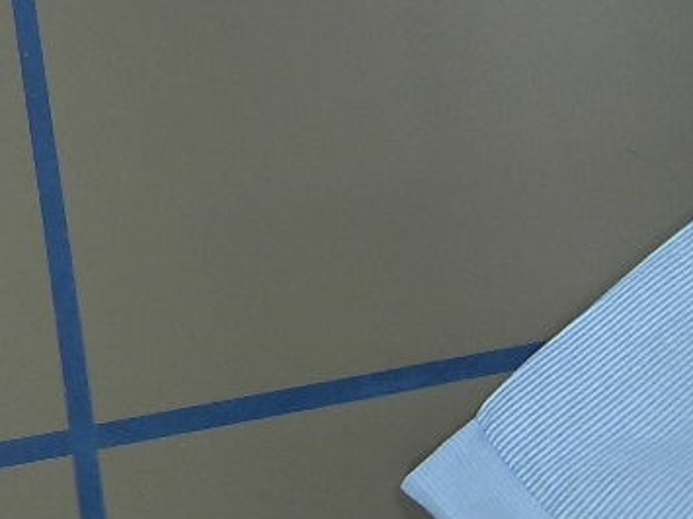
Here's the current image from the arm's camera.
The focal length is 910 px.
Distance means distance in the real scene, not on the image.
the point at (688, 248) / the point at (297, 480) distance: 19.9 centimetres
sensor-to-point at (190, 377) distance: 37.0 centimetres
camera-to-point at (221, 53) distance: 39.1 centimetres
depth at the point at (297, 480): 37.3 centimetres
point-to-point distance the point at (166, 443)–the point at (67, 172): 11.9 centimetres
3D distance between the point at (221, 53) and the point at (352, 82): 5.9 centimetres
